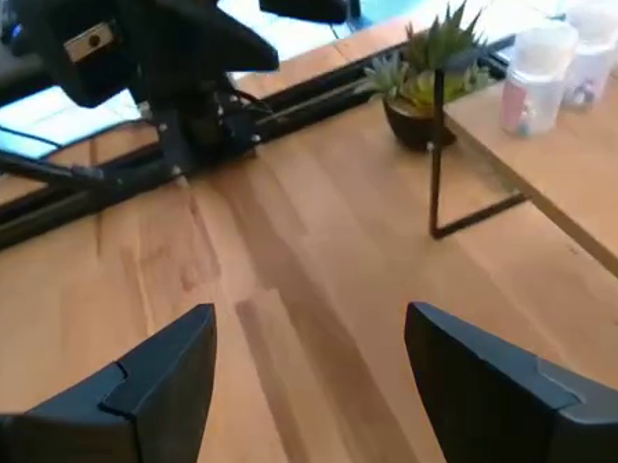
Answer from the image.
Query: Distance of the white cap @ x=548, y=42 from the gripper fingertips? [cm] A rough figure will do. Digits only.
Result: 25
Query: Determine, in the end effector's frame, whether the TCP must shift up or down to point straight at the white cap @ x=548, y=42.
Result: up
